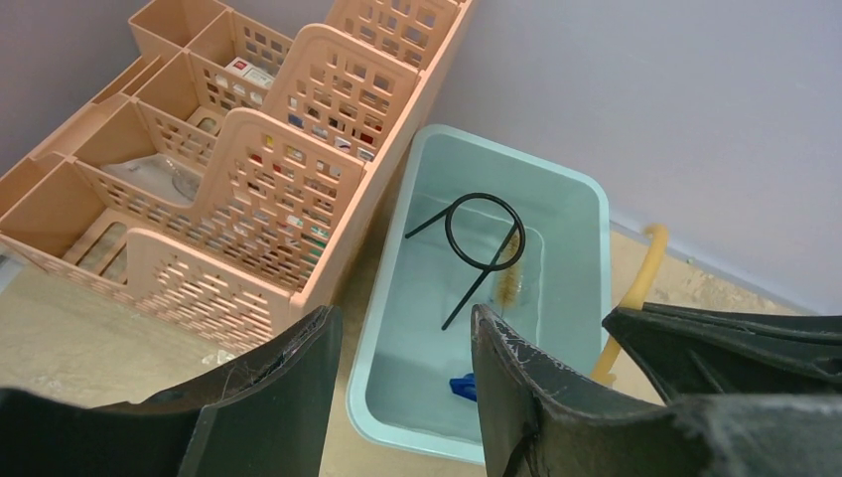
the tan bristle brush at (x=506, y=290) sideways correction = right by 9.7 centimeters
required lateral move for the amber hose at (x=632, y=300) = right
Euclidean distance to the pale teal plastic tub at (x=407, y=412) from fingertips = 32.6 centimeters
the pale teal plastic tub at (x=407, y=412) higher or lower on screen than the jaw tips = lower
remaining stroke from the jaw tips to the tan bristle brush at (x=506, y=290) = 20.3 centimeters
